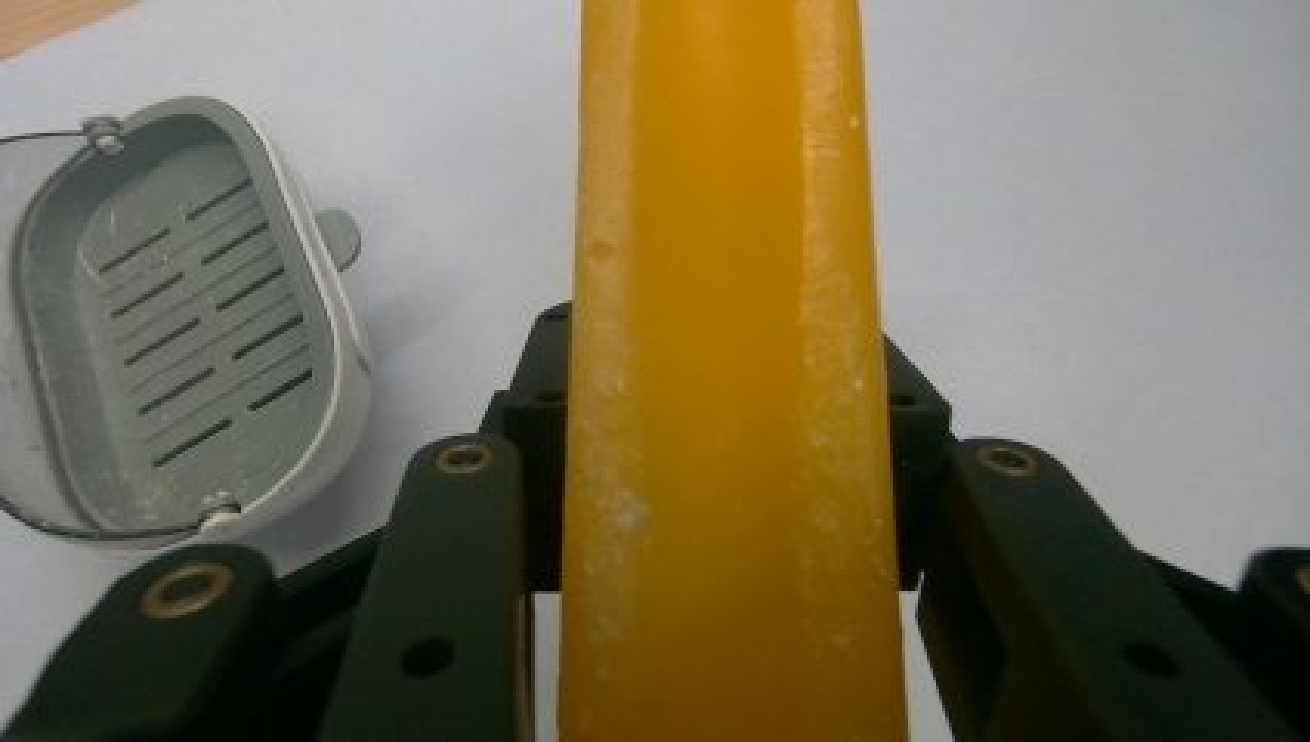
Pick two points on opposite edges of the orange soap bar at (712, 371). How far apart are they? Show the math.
Real span ~ 3.5 cm
Edge pixels: (570, 371), (885, 371)
Apparent span = 885 - 570 = 315 px
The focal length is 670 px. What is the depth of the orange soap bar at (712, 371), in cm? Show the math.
Depth = focal length * real span / apparent span = 670 * 3.5 / 315 = 7.4 cm
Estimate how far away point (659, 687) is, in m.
0.066
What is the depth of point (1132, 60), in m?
0.278
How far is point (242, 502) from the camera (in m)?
0.163
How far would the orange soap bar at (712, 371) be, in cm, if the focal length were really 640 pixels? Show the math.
Depth = focal length * real span / apparent span = 640 * 3.5 / 315 = 7.1 cm
